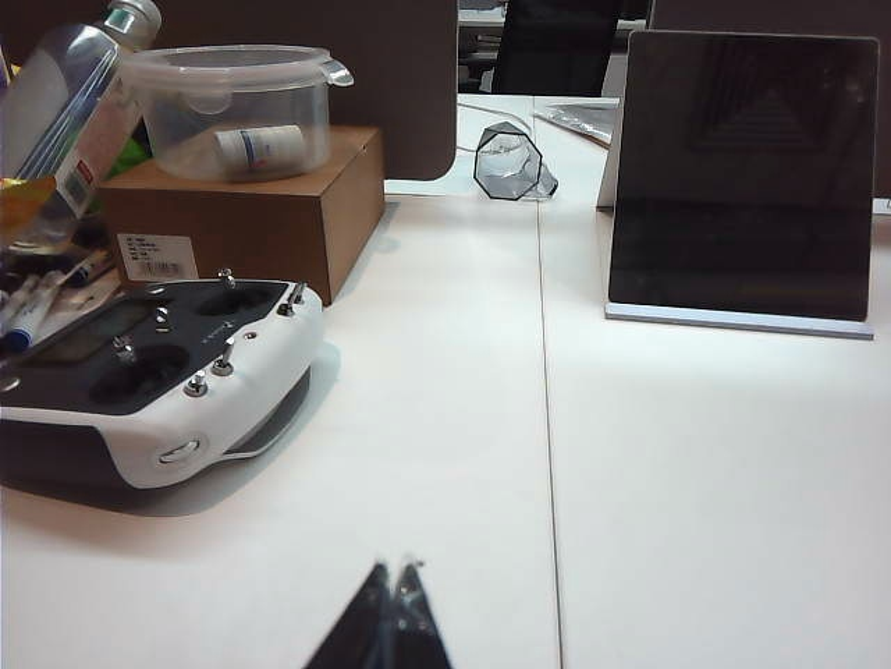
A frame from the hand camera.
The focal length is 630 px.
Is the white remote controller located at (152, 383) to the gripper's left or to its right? left
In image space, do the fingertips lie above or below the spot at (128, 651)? above
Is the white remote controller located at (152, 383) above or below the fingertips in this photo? above
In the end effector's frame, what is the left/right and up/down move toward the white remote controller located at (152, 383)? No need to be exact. 15 centimeters to the left, 7 centimeters down
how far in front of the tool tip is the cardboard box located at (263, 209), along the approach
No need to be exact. 36 centimeters
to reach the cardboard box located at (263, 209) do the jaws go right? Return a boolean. false
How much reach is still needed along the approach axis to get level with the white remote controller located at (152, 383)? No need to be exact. 18 centimeters
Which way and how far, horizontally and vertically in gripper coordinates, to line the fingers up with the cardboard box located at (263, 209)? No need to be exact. 14 centimeters to the left, 3 centimeters down
